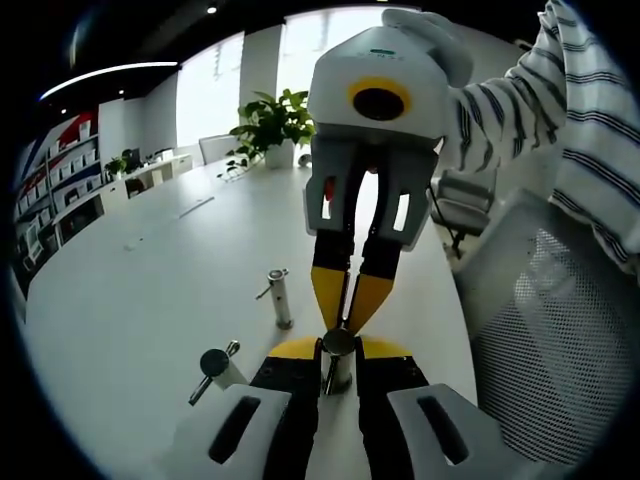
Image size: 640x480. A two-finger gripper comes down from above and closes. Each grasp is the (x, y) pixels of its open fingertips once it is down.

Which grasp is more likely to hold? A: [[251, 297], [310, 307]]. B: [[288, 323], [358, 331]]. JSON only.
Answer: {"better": "A", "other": "misses"}

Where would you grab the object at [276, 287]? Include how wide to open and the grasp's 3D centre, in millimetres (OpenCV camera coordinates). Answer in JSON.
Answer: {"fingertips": [[261, 300], [298, 307]], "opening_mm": 35, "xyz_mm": [-49, 51, 176]}

